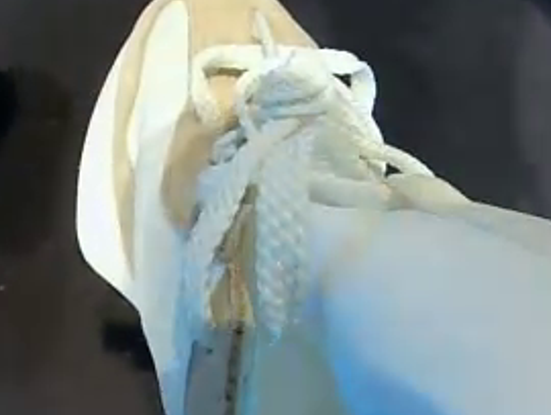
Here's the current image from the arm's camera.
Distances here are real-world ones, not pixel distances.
pixel x=113, y=391 / pixel x=58, y=242 distance	9.6cm
3D dist pixel x=435, y=162 to pixel x=537, y=117	9.3cm
distance between pixel x=515, y=176 and pixel x=525, y=209	2.1cm
